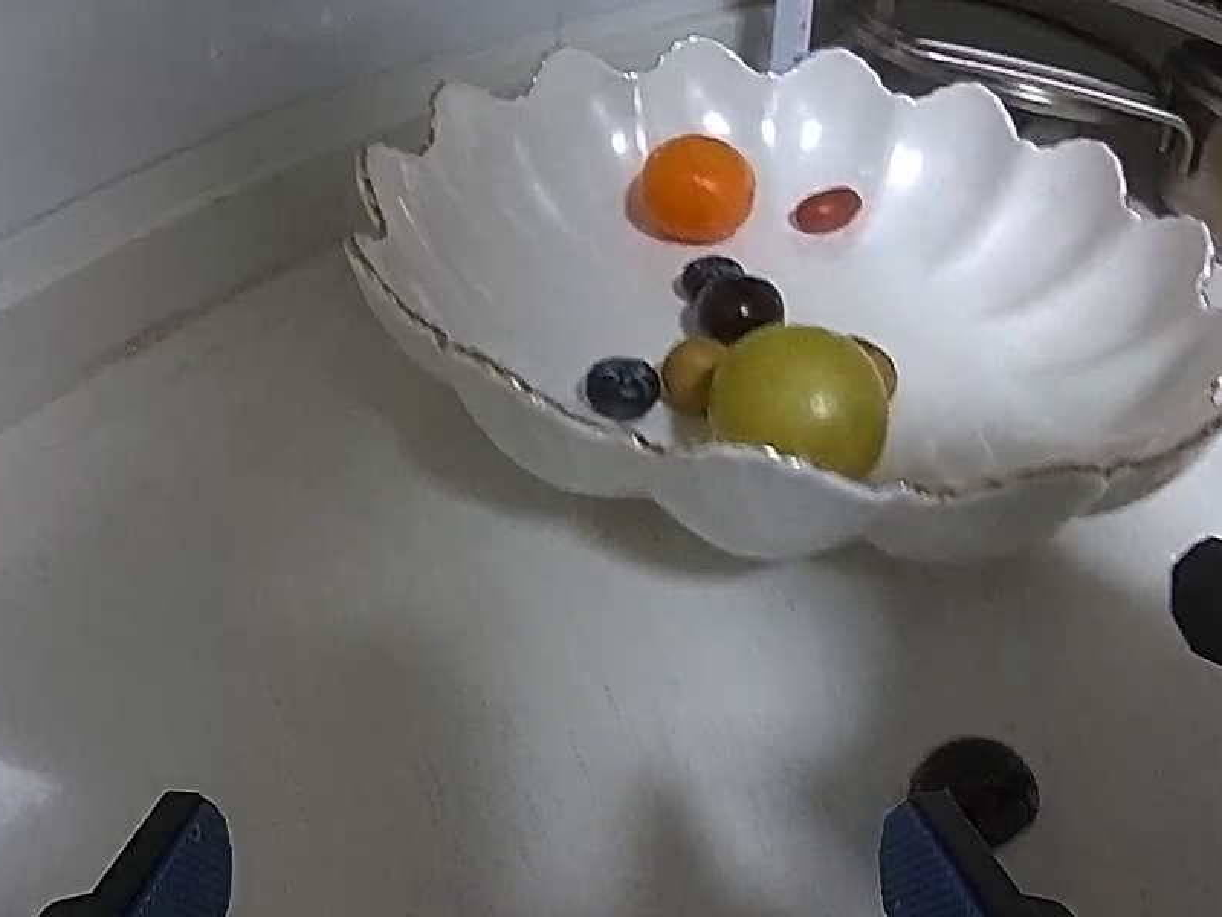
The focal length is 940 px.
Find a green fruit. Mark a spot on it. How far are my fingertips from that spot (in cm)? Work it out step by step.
Where the fingertips would meet: at (553, 791), depth ≈ 13.1 cm
Green fruit: at (798, 390), depth ≈ 22.2 cm
Forward = object depth - fingertip depth = 22.2 - 13.1 = 9.1 cm
Right of the fingertips ≈ 6.0 cm
Down from the fingertips ≈ -7.3 cm
Distance = √(forward² + right² + down²) = √(9.1² + 6.0² + (-7.3)²) = 13.1 cm
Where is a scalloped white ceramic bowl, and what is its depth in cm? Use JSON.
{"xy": [1044, 321], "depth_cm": 30.2}
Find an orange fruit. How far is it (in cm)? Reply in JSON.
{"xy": [697, 184], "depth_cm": 32.9}
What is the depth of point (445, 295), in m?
0.274
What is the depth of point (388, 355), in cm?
32.0
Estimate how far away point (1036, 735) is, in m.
0.207
